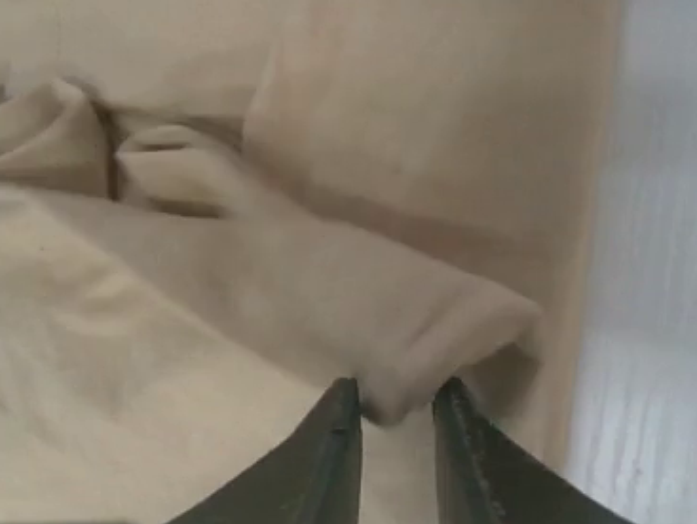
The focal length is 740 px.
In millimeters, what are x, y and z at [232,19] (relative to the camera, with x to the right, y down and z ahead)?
(-32, -68, 213)

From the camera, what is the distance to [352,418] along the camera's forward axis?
0.415ft

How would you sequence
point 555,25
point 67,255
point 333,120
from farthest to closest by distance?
point 67,255 → point 333,120 → point 555,25

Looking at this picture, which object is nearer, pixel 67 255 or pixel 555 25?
pixel 555 25

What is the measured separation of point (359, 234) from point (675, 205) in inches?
3.08

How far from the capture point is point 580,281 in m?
0.184

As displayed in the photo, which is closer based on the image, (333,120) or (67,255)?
(333,120)

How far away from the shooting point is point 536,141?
0.593ft

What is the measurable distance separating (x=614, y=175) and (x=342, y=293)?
73 mm

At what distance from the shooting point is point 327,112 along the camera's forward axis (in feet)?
0.659

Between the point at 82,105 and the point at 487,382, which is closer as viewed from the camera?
the point at 487,382

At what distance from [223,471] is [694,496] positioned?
5.46 inches

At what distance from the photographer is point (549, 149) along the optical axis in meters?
0.180

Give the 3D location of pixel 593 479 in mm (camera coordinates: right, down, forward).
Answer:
(67, 59, 192)

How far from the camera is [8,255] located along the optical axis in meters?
0.241

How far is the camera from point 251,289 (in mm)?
200

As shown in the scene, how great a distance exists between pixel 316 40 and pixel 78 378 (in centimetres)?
13.1

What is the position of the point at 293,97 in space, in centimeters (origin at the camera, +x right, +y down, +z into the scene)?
(-1.4, -4.4, 20.4)

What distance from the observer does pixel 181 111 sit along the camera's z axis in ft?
0.732

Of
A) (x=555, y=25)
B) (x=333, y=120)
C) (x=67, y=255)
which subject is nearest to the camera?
(x=555, y=25)

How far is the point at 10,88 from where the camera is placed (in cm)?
25.3

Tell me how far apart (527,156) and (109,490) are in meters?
0.178

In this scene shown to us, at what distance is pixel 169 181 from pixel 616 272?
126 millimetres
